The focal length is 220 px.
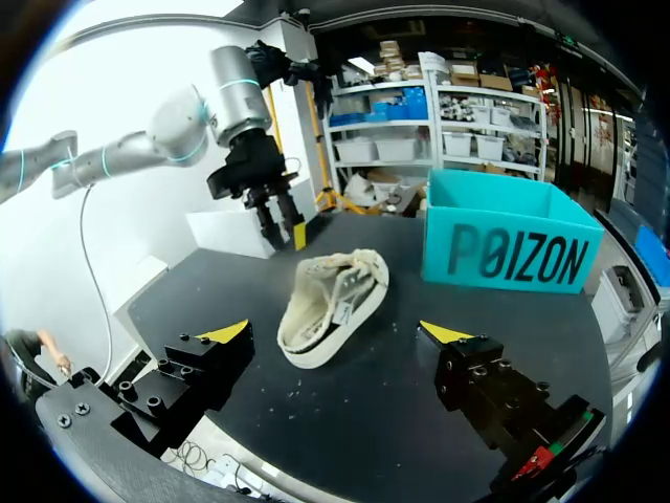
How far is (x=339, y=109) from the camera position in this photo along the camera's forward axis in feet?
7.732

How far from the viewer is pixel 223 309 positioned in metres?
0.421

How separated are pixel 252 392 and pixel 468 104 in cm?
246.1

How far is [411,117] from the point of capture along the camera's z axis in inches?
71.10

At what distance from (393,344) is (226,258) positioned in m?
0.532

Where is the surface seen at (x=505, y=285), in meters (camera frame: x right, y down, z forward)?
(0.321, 0.070, 0.330)

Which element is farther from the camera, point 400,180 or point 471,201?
point 400,180

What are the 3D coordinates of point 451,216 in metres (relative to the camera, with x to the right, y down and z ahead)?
(0.184, -0.052, 0.319)

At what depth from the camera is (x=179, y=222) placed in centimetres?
134.9

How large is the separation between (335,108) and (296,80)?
2.522 feet

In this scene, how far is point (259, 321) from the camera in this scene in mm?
384

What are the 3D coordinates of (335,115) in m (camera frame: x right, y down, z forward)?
(-0.016, -1.508, 2.189)

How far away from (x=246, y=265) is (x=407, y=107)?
2.073 meters

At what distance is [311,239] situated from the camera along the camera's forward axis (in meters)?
0.631

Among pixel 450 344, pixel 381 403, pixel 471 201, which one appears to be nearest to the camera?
pixel 450 344

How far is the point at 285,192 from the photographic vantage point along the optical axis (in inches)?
12.52

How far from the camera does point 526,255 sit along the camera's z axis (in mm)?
283

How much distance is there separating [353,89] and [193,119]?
2254 mm

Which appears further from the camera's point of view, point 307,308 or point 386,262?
point 386,262

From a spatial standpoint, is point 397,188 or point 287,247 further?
point 397,188

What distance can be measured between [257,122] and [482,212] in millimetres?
367

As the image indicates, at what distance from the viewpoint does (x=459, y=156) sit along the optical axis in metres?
1.808

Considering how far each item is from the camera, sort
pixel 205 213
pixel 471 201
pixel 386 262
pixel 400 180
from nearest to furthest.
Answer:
pixel 386 262 → pixel 471 201 → pixel 205 213 → pixel 400 180
